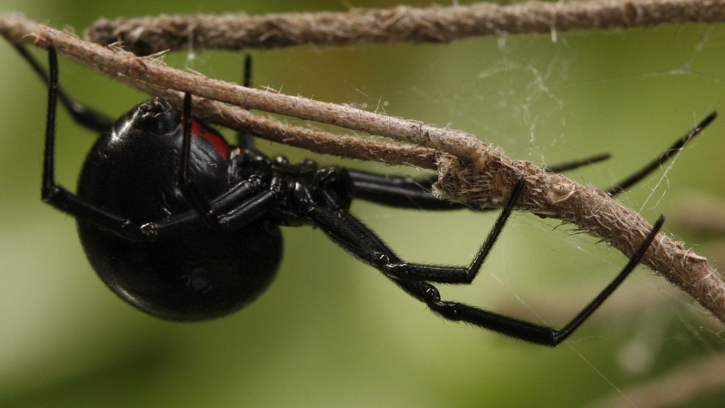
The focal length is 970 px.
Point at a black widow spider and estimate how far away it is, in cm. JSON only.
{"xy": [234, 213], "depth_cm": 5.0}
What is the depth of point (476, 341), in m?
0.063
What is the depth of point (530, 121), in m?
0.066
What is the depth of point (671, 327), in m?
0.061
